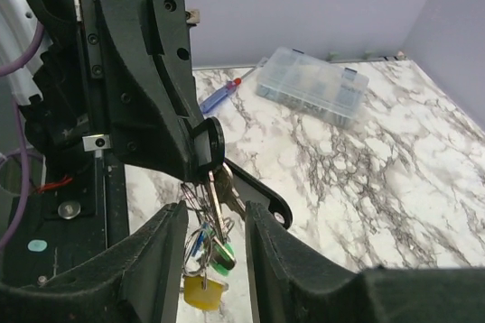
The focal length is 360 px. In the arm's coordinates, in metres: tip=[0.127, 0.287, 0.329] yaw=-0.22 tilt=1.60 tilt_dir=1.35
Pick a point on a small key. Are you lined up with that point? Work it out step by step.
Small key: at (228, 194)
Where the gripper would land, going straight down: (210, 232)
Offset right in the picture ≈ 0.008 m
Offset up in the picture ≈ 0.016 m
Picture right, in the arm's axes = (cos(yaw), sin(yaw)) = (cos(-0.22), sin(-0.22)) = (0.976, -0.218)
Picture up, in the arm's axes = (-sin(yaw), cos(yaw)) = (0.218, 0.976)
Move = offset right × picture right + offset up × picture up = 0.008 × (0.976, -0.218) + 0.016 × (0.218, 0.976) = (0.011, 0.014) m
Goal = tip + move = (0.127, 0.287) + (0.011, 0.014) = (0.138, 0.301) m
Distance to move = √(0.011² + 0.014²) = 0.018 m
Lined up (within 0.02 m)? 0.018 < 0.02, so yes
